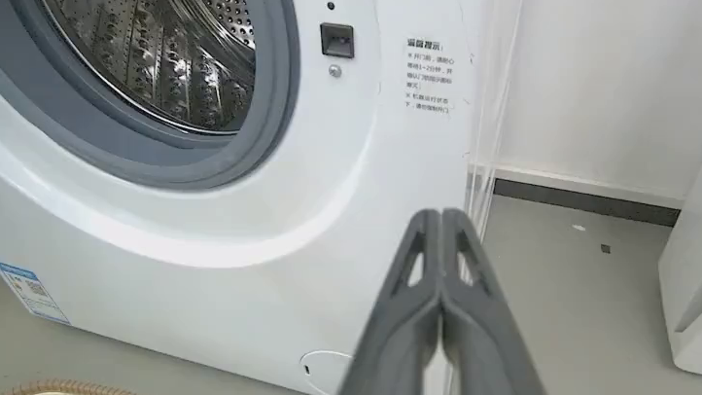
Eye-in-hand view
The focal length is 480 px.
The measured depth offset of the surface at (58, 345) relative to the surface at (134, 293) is 14.4 centimeters.
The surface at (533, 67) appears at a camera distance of 77.1 centimeters.
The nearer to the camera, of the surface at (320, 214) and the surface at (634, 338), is the surface at (320, 214).
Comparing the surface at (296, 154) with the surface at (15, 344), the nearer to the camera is the surface at (296, 154).
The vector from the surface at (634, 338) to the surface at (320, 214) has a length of 54.9 centimeters.
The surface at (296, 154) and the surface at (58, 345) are 56.2 centimeters apart.
